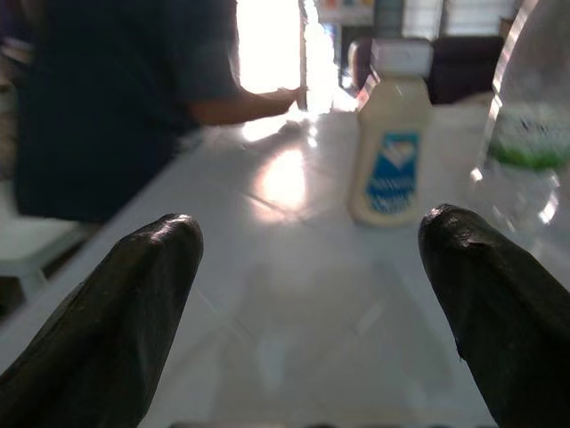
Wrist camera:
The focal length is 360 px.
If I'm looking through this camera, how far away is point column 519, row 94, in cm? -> 26.7 centimeters
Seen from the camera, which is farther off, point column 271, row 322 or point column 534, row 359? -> point column 271, row 322
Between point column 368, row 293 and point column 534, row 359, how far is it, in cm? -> 18.0 centimeters
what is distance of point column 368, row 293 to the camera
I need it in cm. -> 23.7 centimeters
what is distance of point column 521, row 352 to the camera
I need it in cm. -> 6.2 centimeters
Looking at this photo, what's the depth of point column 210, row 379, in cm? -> 18.3 centimeters
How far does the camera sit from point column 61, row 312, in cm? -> 6.1 centimeters
